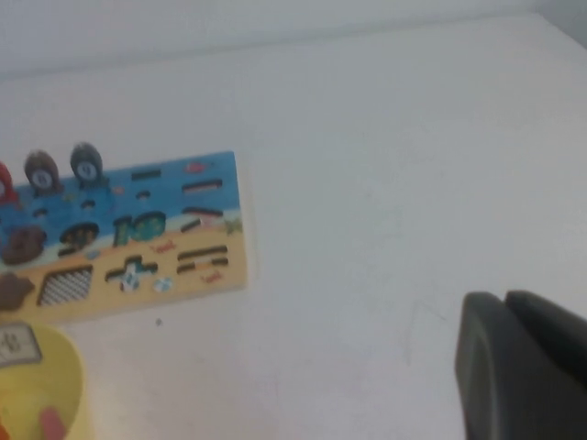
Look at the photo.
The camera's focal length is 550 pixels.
Q1. Which is further off, the spot at (535, 192) or the spot at (208, 351)?
A1. the spot at (535, 192)

Q2. Which is further off, the spot at (174, 222) or the spot at (544, 292)?
A2. the spot at (174, 222)

Q3. Which is further off, the spot at (261, 328) or the spot at (417, 401)?
A3. the spot at (261, 328)

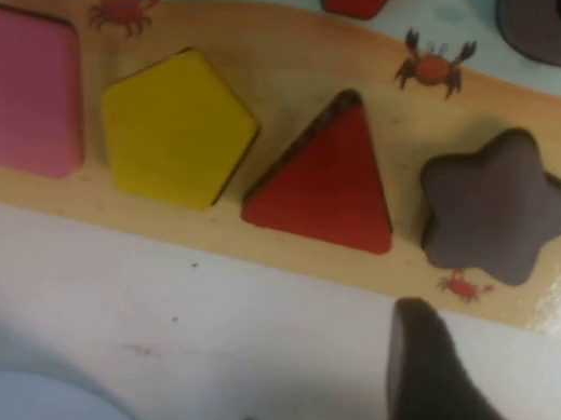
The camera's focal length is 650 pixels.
Q4. Which is further off, the spot at (204, 274) or the spot at (51, 35)?
A4. the spot at (204, 274)

Q5. Which is further off, the spot at (396, 72) or the spot at (134, 388)?
A5. the spot at (134, 388)

Q6. Which is further off, the spot at (323, 89) or the spot at (85, 305)?
A6. the spot at (85, 305)

